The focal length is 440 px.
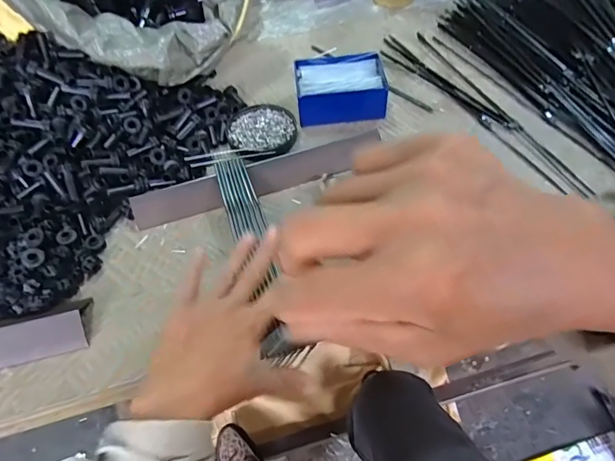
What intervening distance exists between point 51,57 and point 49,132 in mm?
97

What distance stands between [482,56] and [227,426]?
854 mm

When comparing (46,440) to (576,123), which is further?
(46,440)

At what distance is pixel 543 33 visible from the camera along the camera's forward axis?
59.9 cm

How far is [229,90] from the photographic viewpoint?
0.591m

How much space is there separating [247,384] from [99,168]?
29.5 centimetres

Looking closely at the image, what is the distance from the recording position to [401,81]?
60.6cm

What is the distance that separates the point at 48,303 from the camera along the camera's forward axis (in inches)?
15.87

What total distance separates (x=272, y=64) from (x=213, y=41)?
115 millimetres

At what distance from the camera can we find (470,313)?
0.136 m

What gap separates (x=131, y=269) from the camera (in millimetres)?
440

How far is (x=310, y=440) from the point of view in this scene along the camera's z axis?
949mm

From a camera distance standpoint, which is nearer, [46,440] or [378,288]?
[378,288]

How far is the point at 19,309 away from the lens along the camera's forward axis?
39.9cm

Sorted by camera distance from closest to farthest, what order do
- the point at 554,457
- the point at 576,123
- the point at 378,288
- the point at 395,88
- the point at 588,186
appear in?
the point at 378,288
the point at 588,186
the point at 576,123
the point at 395,88
the point at 554,457

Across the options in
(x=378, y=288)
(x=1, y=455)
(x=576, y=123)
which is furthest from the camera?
(x=1, y=455)

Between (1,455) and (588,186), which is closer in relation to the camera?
(588,186)

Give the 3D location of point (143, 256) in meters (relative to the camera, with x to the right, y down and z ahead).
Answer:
(-0.168, 0.027, 0.447)

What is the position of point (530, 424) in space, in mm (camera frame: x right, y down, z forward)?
(537, 466, 1061)

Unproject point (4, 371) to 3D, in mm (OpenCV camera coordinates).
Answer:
(-267, 125, 385)

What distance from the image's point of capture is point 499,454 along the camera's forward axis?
3.385 feet

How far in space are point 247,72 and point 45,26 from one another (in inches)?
9.90

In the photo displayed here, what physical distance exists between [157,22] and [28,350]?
0.444m
